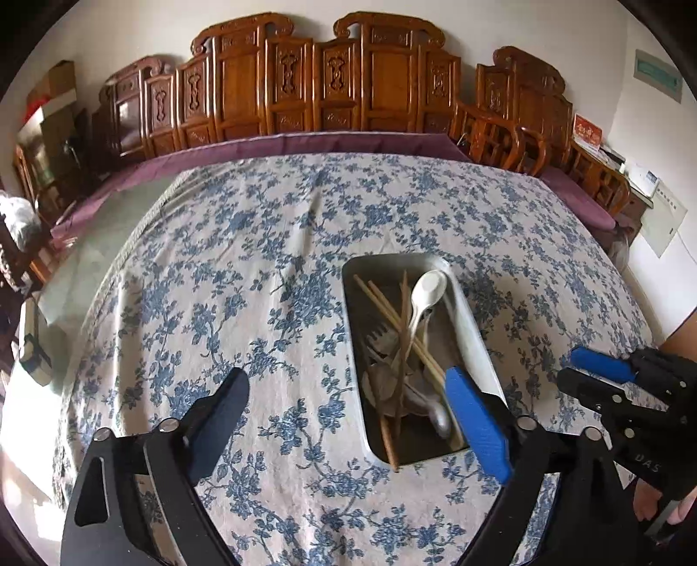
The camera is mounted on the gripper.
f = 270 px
the point at (439, 112) or the point at (281, 506) in front: The point at (281, 506)
the point at (393, 90) camera distance: 0.960 metres
camera range to the point at (432, 243): 0.389 metres
the point at (531, 275) range from camera: 0.358 metres
Euclidean distance the point at (432, 243) to the point at (531, 275): 0.175 metres
the point at (384, 221) camera depth: 0.419 metres
